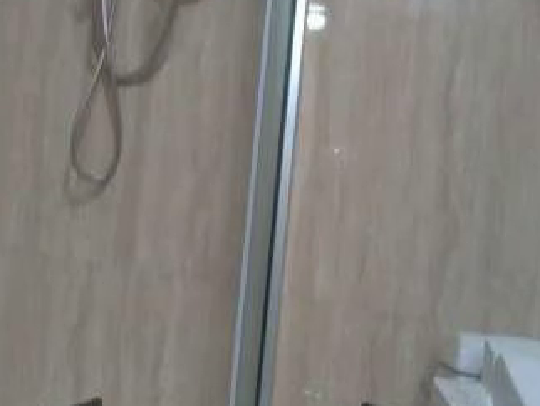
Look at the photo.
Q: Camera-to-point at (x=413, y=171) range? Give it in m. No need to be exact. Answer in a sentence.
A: That's 1.4 meters.
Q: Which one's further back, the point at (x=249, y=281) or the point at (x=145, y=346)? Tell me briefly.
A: The point at (x=145, y=346).
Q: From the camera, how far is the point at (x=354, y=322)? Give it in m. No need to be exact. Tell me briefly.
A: Looks like 1.3 meters.
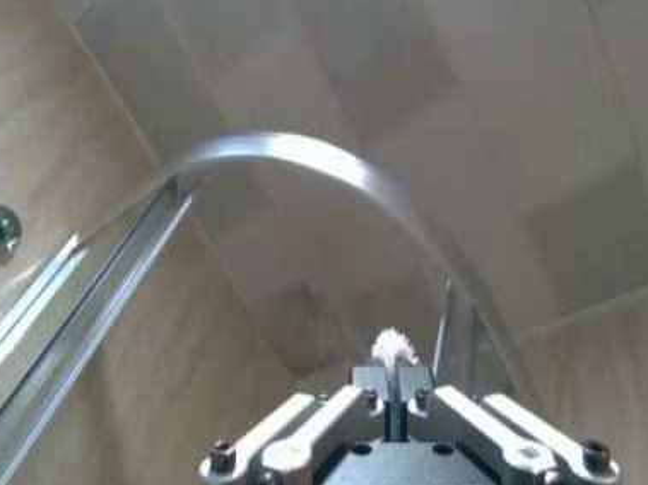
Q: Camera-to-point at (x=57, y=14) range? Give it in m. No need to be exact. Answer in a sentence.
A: That's 1.6 meters.
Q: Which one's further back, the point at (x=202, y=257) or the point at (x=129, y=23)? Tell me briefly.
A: The point at (x=202, y=257).
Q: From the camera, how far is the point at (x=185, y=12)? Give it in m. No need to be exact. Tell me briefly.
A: Looks like 1.4 meters.
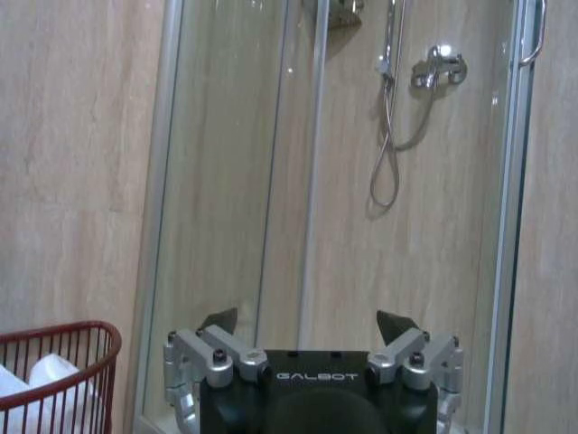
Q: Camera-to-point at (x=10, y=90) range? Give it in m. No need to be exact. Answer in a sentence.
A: That's 0.6 meters.
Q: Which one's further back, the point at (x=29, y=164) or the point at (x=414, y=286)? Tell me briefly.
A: The point at (x=414, y=286).
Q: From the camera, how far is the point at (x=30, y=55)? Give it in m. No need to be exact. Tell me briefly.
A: Looks like 0.6 meters.
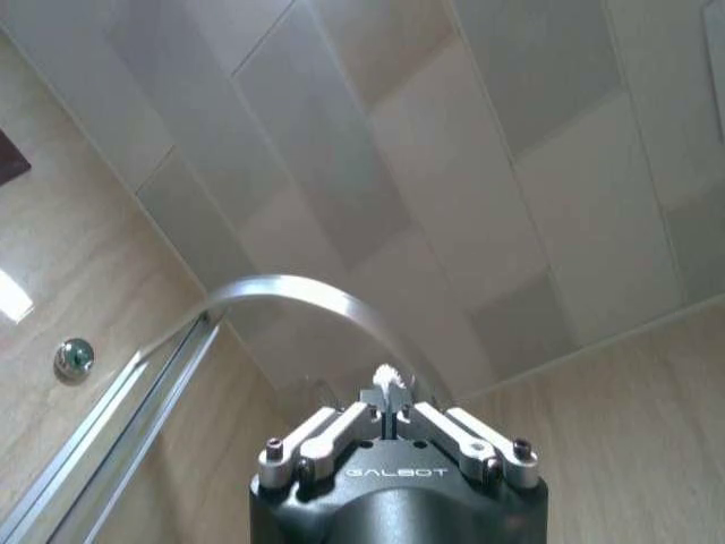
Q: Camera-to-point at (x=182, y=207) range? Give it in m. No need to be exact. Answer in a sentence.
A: That's 1.4 meters.
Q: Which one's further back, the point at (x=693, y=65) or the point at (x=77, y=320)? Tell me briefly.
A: The point at (x=77, y=320).
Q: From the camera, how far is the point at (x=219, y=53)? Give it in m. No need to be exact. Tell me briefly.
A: Looks like 1.1 meters.
